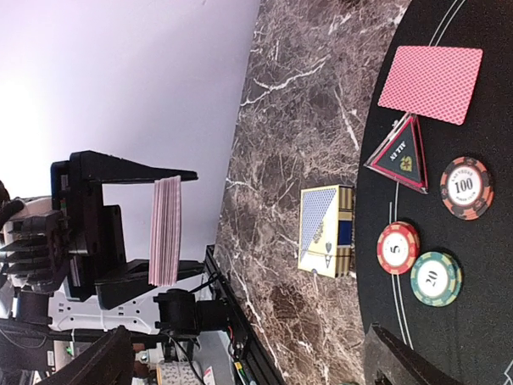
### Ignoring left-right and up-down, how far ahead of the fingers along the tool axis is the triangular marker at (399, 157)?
Around 147 mm.

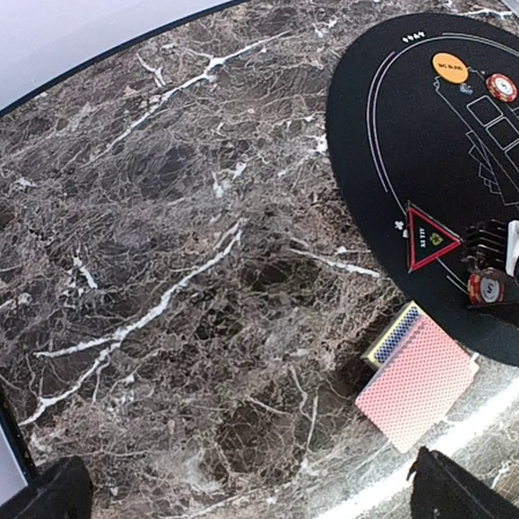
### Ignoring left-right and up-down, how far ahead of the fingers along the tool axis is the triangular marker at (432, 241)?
Around 270 mm.

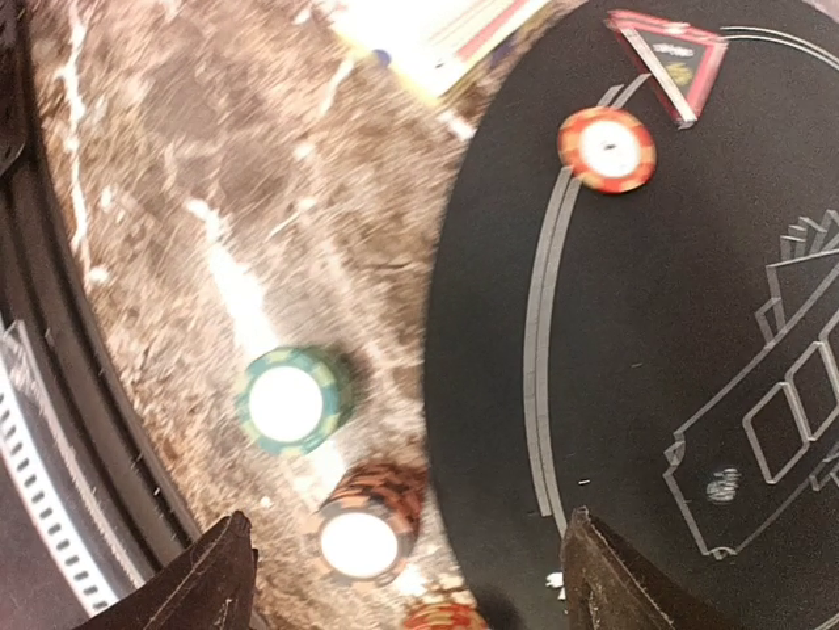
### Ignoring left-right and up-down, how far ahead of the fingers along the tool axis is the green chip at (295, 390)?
Around 68 mm.

